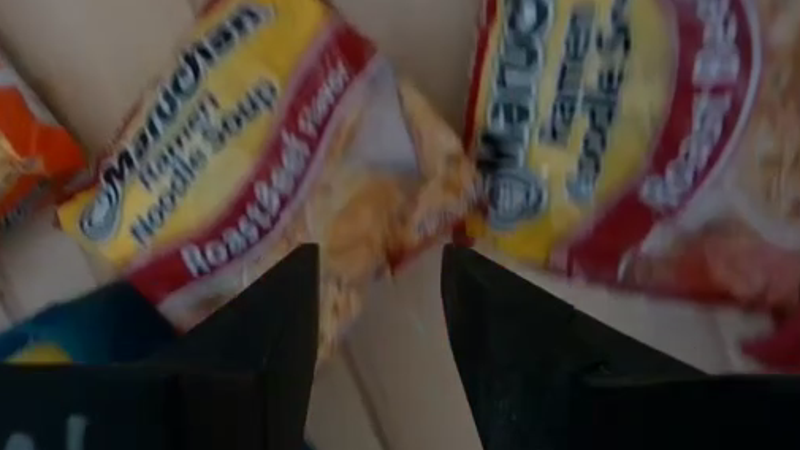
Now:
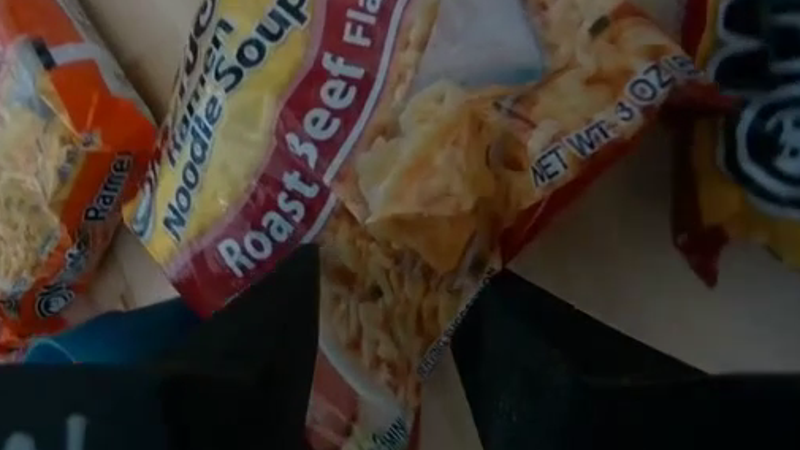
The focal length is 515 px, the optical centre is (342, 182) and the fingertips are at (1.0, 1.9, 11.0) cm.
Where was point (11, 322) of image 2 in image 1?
out of view
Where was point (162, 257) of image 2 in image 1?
[121, 257]
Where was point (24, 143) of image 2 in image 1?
out of view
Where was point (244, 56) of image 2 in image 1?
[227, 124]
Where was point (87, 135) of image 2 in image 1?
[28, 160]
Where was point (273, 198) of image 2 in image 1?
[236, 223]
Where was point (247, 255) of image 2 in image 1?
[206, 261]
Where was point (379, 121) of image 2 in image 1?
[319, 182]
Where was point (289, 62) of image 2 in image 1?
[261, 135]
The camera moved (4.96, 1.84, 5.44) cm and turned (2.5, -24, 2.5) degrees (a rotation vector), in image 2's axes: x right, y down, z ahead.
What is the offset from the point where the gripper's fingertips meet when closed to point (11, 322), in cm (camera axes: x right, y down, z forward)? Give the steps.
In image 1: out of view, so can't triangulate
Estimated depth ≈ 20.6 cm
Right of the camera ≈ -13.4 cm
Down from the camera ≈ 5.7 cm
From the fingertips = (right, down, depth) − fingertips = (-13.4, 5.7, 20.6) − (1.0, 1.9, 11.0) = (-14.4, 3.8, 9.6) cm
Between the fingers? no
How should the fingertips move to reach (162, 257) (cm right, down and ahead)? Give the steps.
In image 1: (121, 257)
Lens distortion: small
Corrected for the turn = (121, 257) rotated by (-2.5, 24, -2.5) degrees = (352, 278)
Disparity in x = 352 − 162 = 190 px
Pixels from centre = 352 − 342 = 10 px
Depth = (focal length × move right − pixels from centre × move ahead) ÷ disparity = (515 × 4.96 − 10 × 5.44) ÷ 190 = (2554.4 − 54.4) ÷ 190 = 2500 ÷ 190 = 13.2 cm
Right of the camera = (x − centre x) × depth ÷ focal length = (162 − 342) × 13.2 ÷ 515 = -4.6 cm
Down from the camera = (y − centre y) × depth ÷ focal length = (257 − 182) × 13.2 ÷ 515 = 1.9 cm
From the fingertips = (right, down, depth) − fingertips = (-4.6, 1.9, 13.2) − (1.0, 1.9, 11.0) = (-5.6, 0.0, 2.2) cm
Between the fingers? no
